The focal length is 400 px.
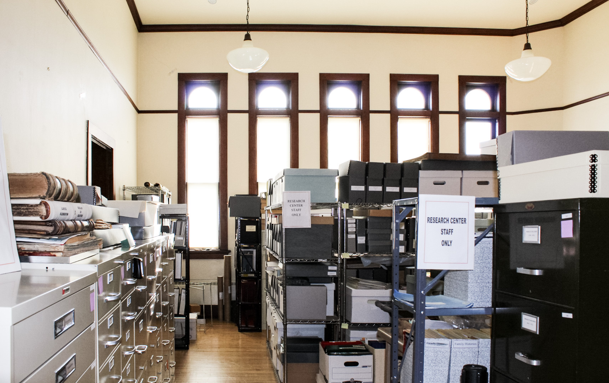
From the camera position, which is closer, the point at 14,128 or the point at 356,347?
the point at 14,128

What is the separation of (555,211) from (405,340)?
1.11 m

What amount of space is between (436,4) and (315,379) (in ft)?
16.6

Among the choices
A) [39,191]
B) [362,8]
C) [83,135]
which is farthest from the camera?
[362,8]

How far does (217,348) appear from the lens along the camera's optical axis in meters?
4.48

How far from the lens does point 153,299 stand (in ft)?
8.12

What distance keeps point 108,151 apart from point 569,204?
451cm

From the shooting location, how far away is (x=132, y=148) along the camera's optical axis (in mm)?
5559

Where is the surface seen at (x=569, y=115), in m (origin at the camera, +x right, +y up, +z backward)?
(3.93, 1.13, -5.88)

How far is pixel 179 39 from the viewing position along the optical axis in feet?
19.9

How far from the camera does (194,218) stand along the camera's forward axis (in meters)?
6.06

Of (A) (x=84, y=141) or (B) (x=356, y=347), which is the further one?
(A) (x=84, y=141)

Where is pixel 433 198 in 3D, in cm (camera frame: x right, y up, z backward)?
(54, -3, -167)

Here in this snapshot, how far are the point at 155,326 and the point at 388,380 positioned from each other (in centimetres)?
161

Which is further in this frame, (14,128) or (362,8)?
(362,8)

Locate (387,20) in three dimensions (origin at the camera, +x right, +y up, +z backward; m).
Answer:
(1.27, 2.60, -6.04)

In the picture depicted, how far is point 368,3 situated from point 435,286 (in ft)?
13.3

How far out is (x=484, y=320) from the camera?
239cm

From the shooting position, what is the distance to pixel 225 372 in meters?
3.78

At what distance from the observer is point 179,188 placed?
5.97 meters

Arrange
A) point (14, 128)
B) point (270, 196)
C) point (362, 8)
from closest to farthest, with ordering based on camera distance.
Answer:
point (14, 128) → point (270, 196) → point (362, 8)

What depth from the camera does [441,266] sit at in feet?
5.47

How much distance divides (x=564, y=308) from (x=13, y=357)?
1.58 meters
